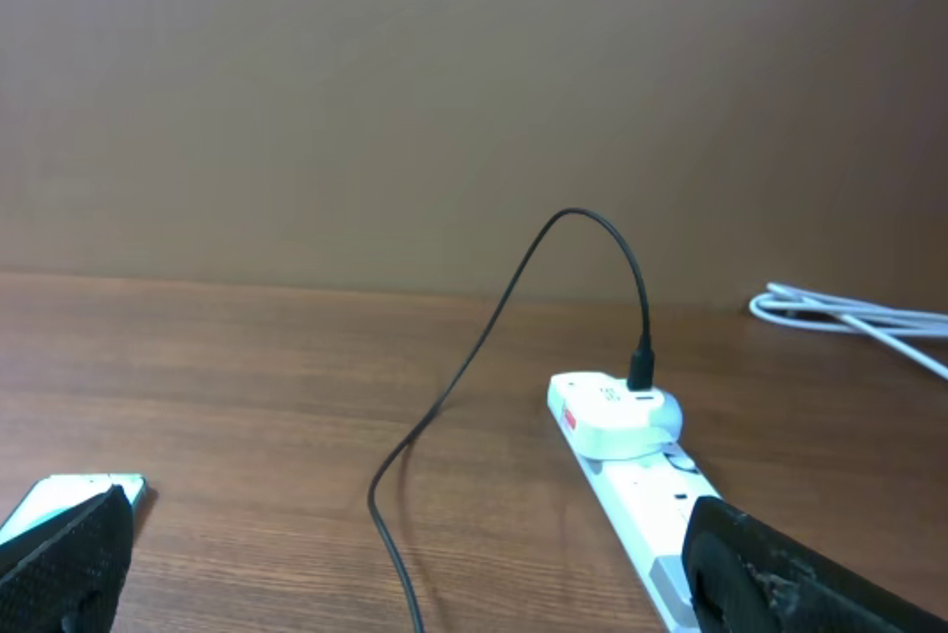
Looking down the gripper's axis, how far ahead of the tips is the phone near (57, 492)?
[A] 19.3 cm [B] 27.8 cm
A
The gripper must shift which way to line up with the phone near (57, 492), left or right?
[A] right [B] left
B
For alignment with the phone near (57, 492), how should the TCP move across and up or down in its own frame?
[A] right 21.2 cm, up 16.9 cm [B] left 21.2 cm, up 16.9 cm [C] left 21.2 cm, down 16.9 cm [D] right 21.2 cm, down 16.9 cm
C
